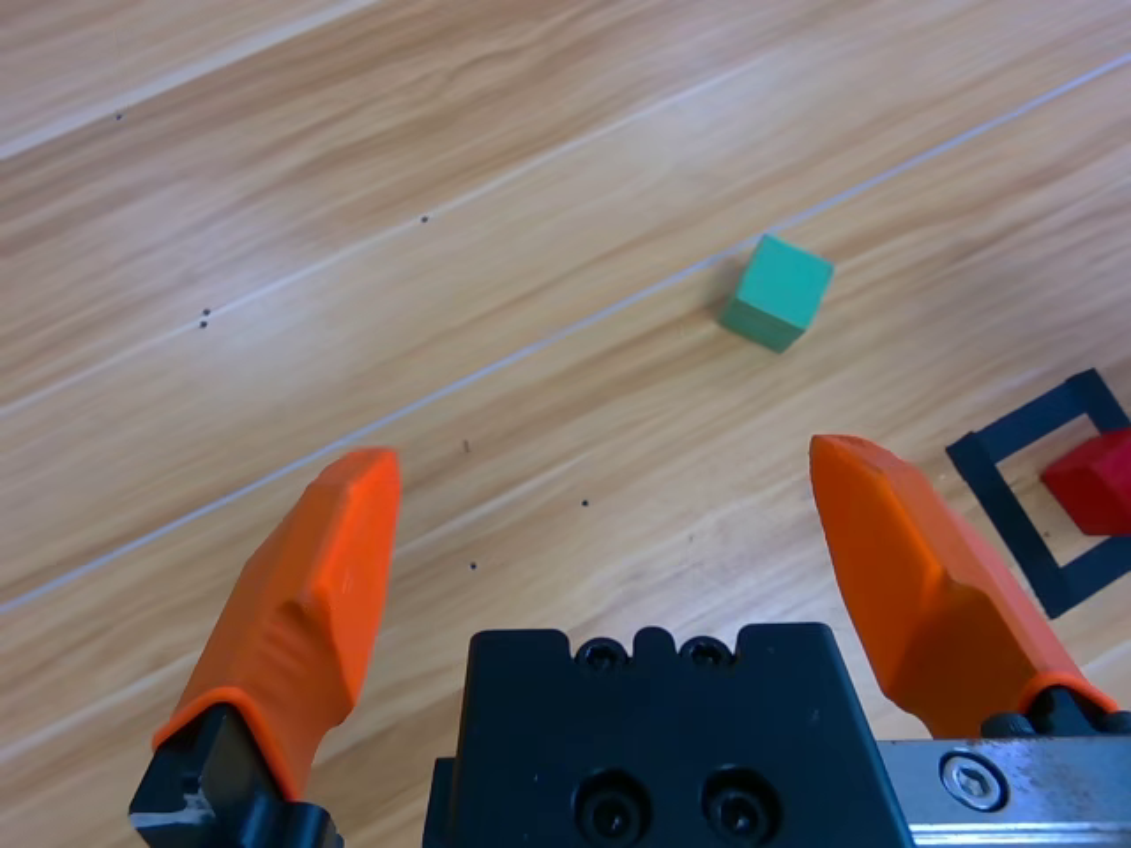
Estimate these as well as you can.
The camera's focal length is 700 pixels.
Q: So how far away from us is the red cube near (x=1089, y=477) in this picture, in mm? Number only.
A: 345
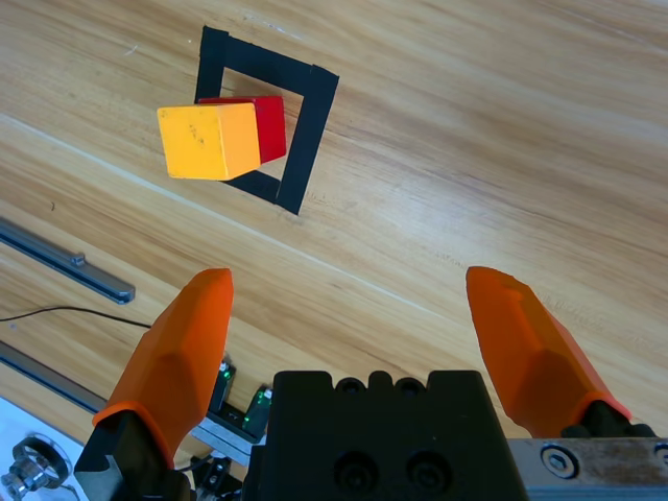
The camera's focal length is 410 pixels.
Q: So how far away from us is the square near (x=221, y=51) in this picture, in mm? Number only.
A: 280
